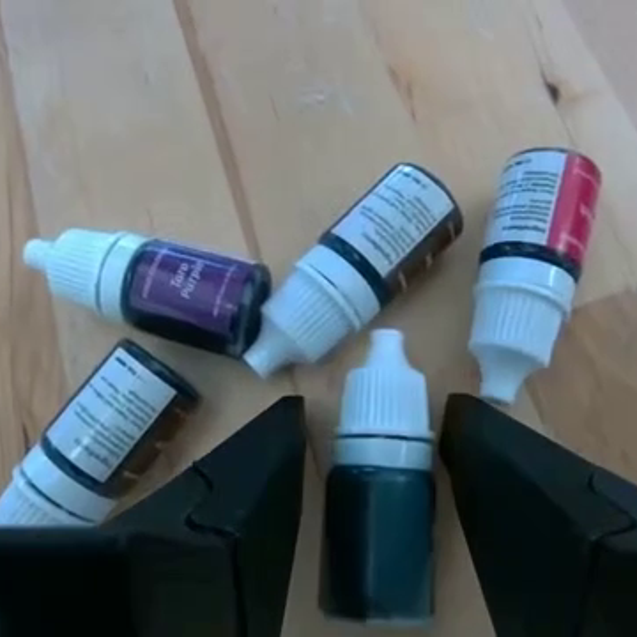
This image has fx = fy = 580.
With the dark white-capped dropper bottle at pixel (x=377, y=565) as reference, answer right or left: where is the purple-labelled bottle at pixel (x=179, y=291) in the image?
Left.
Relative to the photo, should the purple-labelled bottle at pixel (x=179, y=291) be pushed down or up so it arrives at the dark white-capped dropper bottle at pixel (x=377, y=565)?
Down.
